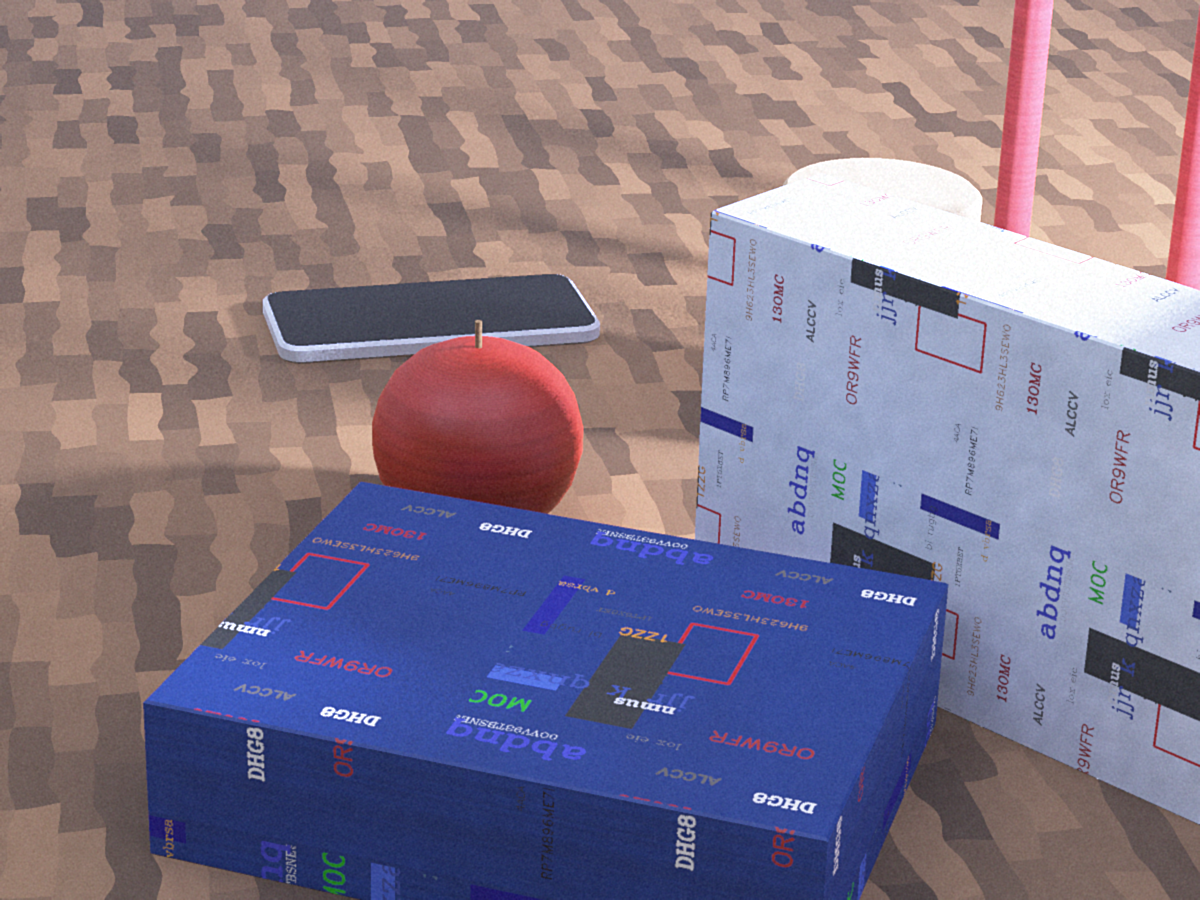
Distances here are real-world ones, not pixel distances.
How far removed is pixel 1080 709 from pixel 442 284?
0.46m

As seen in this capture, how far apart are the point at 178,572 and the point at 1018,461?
315 millimetres

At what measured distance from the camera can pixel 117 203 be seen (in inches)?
52.34

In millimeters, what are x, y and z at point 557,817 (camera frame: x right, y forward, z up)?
(-12, 753, -103)

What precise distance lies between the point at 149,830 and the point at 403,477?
21.2cm

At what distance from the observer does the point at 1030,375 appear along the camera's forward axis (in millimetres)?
832

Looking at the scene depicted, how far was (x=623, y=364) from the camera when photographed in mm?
1161

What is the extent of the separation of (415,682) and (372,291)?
0.44 meters

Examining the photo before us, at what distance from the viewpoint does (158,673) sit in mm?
906

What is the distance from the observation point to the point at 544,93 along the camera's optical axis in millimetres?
1516

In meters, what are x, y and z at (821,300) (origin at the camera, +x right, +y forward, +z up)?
(0.073, 0.882, 0.049)

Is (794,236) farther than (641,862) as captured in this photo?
Yes

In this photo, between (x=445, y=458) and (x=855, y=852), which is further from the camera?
(x=445, y=458)

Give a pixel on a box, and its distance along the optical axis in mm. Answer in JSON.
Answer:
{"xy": [545, 713], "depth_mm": 784}

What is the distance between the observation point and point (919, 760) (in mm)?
867

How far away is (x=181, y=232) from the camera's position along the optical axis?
4.247ft

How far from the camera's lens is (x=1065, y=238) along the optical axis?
1.32 meters

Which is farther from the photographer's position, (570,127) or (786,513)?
(570,127)
